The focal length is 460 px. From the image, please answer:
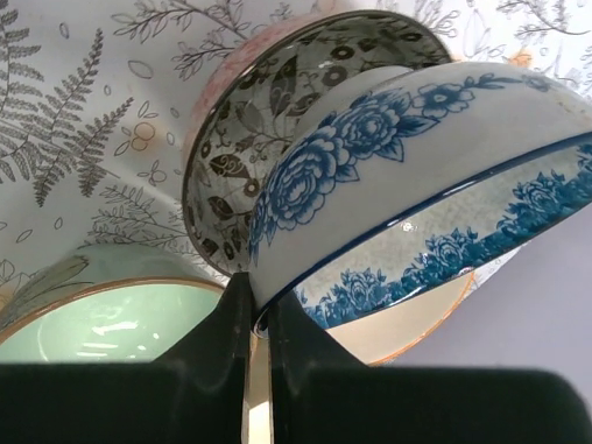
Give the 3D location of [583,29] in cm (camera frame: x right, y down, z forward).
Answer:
(17.1, -11.5, 28.2)

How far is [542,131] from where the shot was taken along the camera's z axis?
9.1 cm

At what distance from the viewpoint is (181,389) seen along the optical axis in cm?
3.6

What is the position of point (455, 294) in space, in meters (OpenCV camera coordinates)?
(0.105, 0.048, 0.310)

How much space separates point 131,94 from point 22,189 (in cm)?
5.9

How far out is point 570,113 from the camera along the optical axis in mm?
95

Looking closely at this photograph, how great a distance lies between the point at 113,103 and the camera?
0.174 m

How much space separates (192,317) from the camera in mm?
230

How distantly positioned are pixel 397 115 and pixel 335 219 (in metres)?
0.027

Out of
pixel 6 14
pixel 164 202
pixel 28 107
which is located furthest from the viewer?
pixel 164 202

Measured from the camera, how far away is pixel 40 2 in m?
0.142

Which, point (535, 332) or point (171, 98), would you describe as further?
point (535, 332)

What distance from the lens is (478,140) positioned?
91 mm

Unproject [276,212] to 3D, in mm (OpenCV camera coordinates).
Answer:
(-5, -2, 113)

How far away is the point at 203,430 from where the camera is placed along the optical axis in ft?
0.151

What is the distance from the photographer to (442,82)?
104mm

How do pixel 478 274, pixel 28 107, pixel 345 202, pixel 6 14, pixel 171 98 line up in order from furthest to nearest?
pixel 478 274 > pixel 171 98 > pixel 28 107 > pixel 6 14 > pixel 345 202

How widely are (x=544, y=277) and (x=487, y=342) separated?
83 mm

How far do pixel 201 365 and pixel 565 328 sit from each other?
451 millimetres

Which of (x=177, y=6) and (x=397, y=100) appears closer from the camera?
(x=397, y=100)

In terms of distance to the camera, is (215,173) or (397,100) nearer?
(397,100)

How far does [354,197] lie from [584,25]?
0.267 m

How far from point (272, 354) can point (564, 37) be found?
28.7 cm
